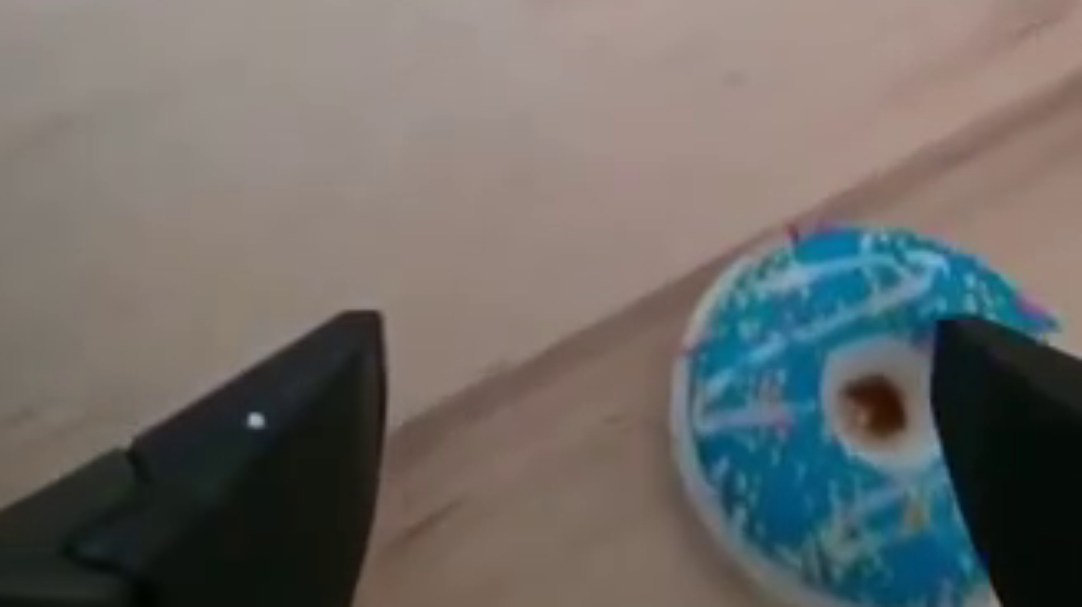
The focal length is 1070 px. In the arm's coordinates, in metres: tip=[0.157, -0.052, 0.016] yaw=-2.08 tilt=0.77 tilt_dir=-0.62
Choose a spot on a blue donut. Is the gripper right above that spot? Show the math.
Blue donut: at (856, 420)
Going straight down, the gripper lands at: (618, 438)
Error right in the picture: about 0.026 m
Error up in the picture: about -0.001 m
Picture right, in the arm's axes = (cos(yaw), sin(yaw)) = (cos(-2.08), sin(-2.08)) = (-0.487, -0.873)
Picture up, in the arm's axes = (-sin(yaw), cos(yaw)) = (0.873, -0.487)
Move = error right * picture right + error up * picture up = 0.026 * (-0.487, -0.873) + (-0.001) * (0.873, -0.487) = (-0.014, -0.022) m
Goal = tip + move = (0.157, -0.052) + (-0.014, -0.022) = (0.143, -0.074) m
Length of the move = sqrt((-0.014)^2 + (-0.022)^2) = 0.026 m
Lined up (within 0.02 m)? 0.026 >= 0.02, so no
